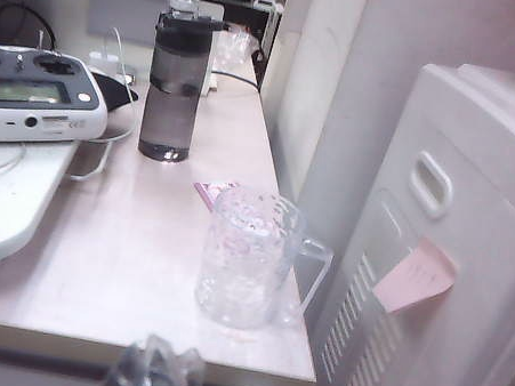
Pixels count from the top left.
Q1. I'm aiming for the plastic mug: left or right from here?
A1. right

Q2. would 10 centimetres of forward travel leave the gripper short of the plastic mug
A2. Yes

